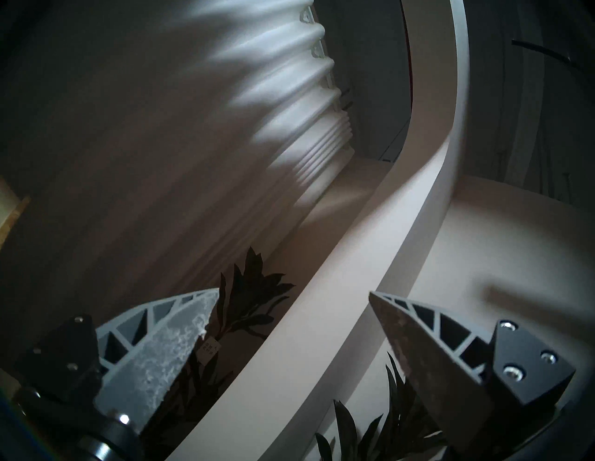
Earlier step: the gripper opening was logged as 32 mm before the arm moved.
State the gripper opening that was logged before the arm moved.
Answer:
32 mm
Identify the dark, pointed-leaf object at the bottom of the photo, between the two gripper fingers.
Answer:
It is a plant with dark leaves.
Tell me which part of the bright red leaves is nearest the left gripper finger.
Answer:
The leaves near the left gripper finger aren't bright red; they look dark, almost black.
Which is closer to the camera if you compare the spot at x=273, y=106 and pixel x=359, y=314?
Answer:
Pixel x=359, y=314.
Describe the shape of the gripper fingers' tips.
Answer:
Tapered to a point
